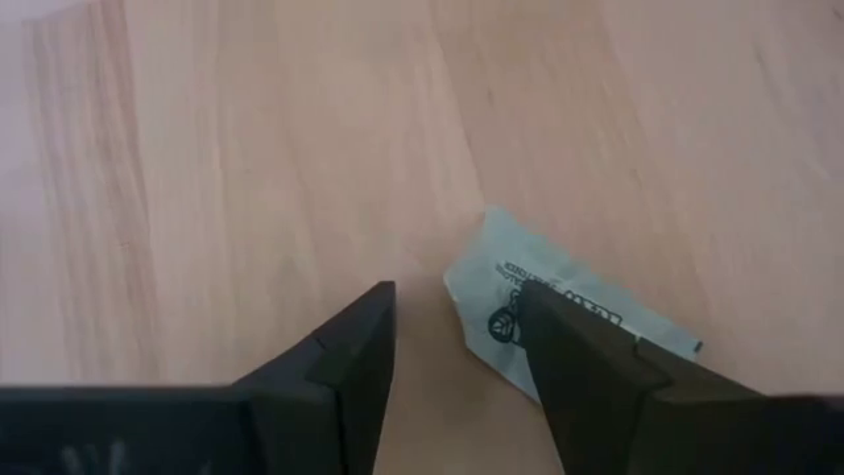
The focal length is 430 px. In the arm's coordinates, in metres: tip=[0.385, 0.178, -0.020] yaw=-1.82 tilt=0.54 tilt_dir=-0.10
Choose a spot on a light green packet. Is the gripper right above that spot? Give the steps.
Light green packet: at (549, 263)
Spot straight below the gripper: (464, 310)
Error right in the picture ≈ 0.020 m
Error up in the picture ≈ 0.011 m
Picture right, in the arm's axes = (cos(yaw), sin(yaw)) = (cos(-1.82), sin(-1.82)) = (-0.247, -0.969)
Picture up, in the arm's axes = (-sin(yaw), cos(yaw)) = (0.969, -0.247)
Move = error right × picture right + error up × picture up = 0.020 × (-0.247, -0.969) + 0.011 × (0.969, -0.247) = (0.006, -0.022) m
Target = tip + move = (0.385, 0.178) + (0.006, -0.022) = (0.391, 0.156) m
Length of the move = √(0.006² + (-0.022)²) = 0.023 m
Lined up (within 0.02 m)? 0.023 ≥ 0.02, so no
